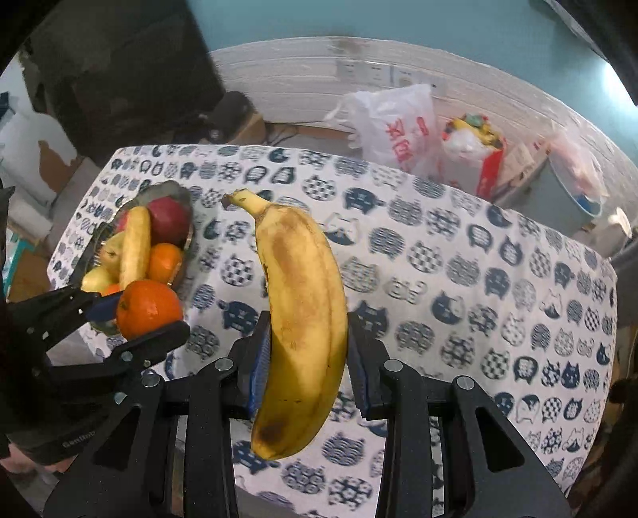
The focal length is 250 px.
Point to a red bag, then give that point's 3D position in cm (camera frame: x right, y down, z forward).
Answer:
[478, 155], at (39.1, -23.5, 42.9)

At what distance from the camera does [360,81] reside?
0.609 m

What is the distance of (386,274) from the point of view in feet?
0.824

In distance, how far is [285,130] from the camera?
3.026 feet

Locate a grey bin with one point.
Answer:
(566, 195)

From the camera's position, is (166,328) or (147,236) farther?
(147,236)

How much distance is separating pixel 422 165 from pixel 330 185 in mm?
510

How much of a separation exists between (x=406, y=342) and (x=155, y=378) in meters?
0.222

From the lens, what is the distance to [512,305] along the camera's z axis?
0.209 metres

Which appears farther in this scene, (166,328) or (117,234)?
(117,234)

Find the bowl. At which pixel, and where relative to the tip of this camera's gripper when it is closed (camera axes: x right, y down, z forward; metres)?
(175,191), offset (-0.193, -0.133, 0.179)

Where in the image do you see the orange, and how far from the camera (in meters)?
(148, 307), 0.122 meters

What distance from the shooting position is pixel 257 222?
0.412 feet

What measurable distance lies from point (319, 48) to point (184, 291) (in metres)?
0.752

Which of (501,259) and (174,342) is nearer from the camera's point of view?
(174,342)

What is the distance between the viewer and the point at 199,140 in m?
0.828

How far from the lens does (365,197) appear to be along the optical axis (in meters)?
0.282

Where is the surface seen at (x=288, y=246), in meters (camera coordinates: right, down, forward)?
(-0.009, -0.005, 0.108)

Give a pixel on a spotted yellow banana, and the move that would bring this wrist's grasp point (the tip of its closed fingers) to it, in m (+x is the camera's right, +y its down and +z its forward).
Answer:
(302,318), offset (-0.003, -0.012, -0.031)

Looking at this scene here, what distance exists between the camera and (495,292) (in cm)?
22.0

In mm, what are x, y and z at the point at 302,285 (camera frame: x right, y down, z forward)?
(-2, 11, 102)

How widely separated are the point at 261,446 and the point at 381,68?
0.819m
